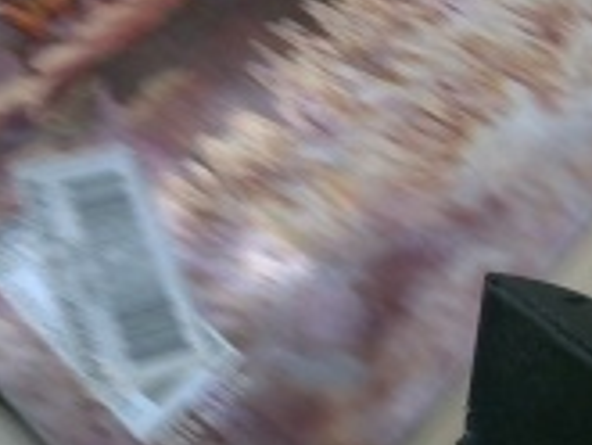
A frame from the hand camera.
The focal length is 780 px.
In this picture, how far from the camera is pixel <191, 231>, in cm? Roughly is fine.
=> 12 cm
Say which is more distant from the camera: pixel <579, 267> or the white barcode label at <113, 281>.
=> pixel <579, 267>
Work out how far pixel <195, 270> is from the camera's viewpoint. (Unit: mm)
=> 118 mm
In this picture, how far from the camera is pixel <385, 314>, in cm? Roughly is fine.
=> 12 cm
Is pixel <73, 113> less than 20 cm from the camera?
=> yes
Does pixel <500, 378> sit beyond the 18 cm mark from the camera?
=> no
